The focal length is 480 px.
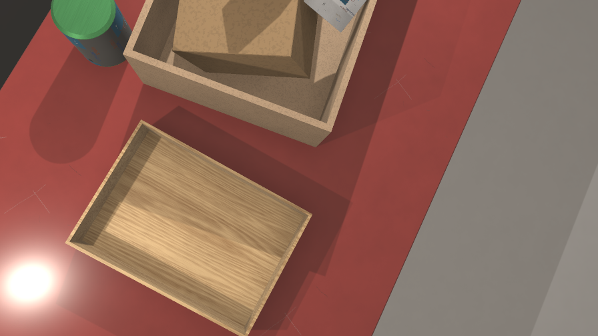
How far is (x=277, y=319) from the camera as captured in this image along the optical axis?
66.2 centimetres

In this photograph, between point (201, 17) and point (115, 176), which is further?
point (115, 176)

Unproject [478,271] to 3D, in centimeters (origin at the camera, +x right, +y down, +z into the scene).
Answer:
(58.3, 33.6, 155.3)

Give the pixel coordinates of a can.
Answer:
(93, 29)

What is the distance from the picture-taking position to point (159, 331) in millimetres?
642

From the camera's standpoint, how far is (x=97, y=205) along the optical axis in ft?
2.039

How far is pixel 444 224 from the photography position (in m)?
1.557

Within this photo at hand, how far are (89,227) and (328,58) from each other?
1.346ft

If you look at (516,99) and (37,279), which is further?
(516,99)

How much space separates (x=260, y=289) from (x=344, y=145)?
237 mm

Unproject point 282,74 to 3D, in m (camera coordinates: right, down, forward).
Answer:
(-0.022, -0.125, 0.640)

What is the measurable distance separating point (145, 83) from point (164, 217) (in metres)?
0.189

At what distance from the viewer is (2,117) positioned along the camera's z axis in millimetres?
648

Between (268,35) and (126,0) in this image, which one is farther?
(126,0)

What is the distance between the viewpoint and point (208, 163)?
67.1cm

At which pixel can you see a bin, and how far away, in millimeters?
(190, 229), 658 millimeters

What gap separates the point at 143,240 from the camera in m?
0.649

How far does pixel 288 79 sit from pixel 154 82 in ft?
0.616

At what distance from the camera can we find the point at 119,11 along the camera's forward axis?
1.952 feet
